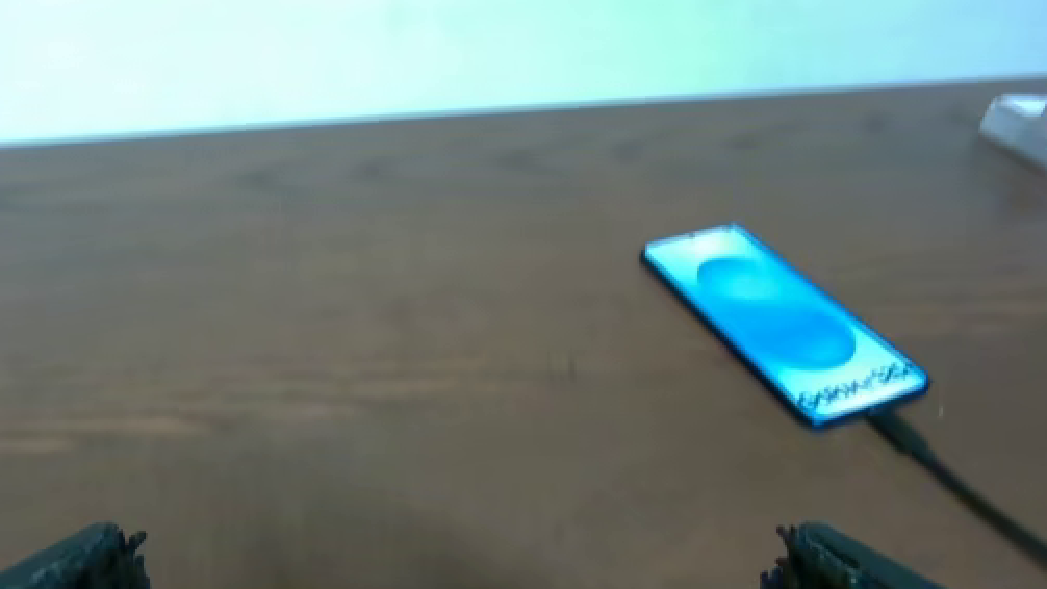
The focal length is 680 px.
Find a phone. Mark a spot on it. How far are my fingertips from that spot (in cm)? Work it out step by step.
Where the fingertips would meet: pixel (443, 565), depth ≈ 9.5 cm
Phone: pixel (831, 367), depth ≈ 33.7 cm
Forward = object depth - fingertip depth = 33.7 - 9.5 = 24.2 cm
Right of the fingertips ≈ 19.2 cm
Down from the fingertips ≈ -1.3 cm
Total distance = √(forward² + right² + down²) = √(24.2² + 19.2² + (-1.3)²) = 30.9 cm
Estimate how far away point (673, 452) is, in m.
0.305
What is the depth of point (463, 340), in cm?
36.5
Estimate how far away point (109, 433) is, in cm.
31.2
